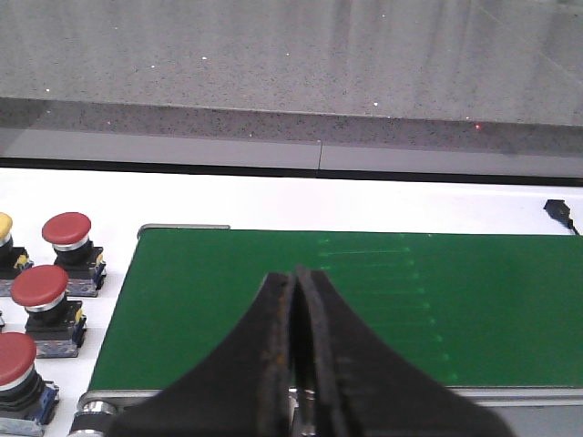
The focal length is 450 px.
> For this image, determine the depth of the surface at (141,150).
22.4 in
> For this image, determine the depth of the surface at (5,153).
22.3 in
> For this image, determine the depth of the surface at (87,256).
15.8 in
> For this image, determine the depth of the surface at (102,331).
15.4 in
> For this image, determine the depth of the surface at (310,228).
20.3 in
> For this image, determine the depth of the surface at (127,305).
12.9 in
